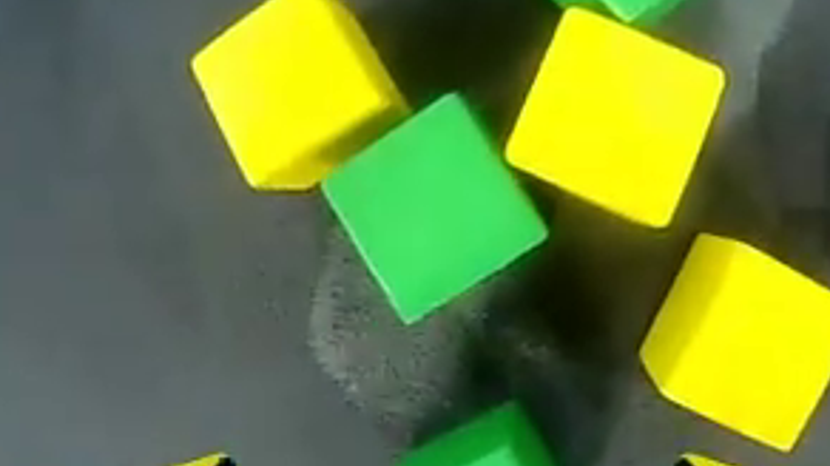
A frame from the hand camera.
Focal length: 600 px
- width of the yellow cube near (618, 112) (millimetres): 28
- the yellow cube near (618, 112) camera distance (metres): 0.09
